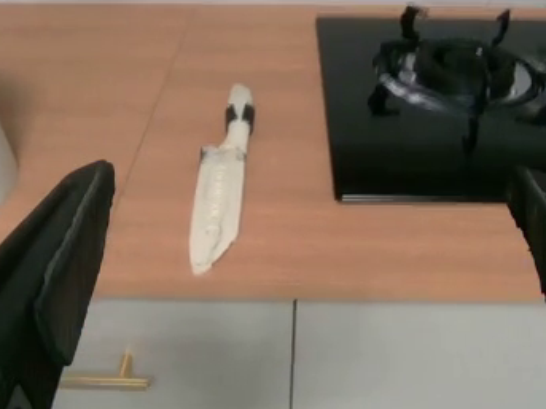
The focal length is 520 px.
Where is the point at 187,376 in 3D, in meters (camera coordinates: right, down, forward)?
(-0.086, 0.172, 0.527)

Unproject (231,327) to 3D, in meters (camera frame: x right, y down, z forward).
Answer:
(-0.036, 0.108, 0.463)

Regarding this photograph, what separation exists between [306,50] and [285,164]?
0.25m

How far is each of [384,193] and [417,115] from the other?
140 millimetres

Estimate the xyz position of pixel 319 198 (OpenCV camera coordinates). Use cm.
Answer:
(4.2, -0.6, 47.0)

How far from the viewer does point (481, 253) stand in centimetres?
42.2

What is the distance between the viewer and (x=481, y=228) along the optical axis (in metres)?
0.44

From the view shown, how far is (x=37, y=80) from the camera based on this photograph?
0.62 m

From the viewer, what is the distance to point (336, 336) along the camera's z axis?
1.559ft

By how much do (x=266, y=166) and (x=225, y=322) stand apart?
151mm

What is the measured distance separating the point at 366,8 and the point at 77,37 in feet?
1.43

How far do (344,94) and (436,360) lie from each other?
30.1cm

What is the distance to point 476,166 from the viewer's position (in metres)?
0.50

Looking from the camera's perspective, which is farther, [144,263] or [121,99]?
[121,99]

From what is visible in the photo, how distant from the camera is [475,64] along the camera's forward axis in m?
0.62

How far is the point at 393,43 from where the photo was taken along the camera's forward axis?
0.68 meters

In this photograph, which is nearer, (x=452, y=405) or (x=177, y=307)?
(x=177, y=307)

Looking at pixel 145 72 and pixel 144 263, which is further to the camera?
pixel 145 72

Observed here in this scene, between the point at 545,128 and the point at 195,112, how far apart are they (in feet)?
1.24

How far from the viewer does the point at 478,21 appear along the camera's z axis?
2.497 feet

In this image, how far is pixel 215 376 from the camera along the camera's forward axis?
1.729 feet
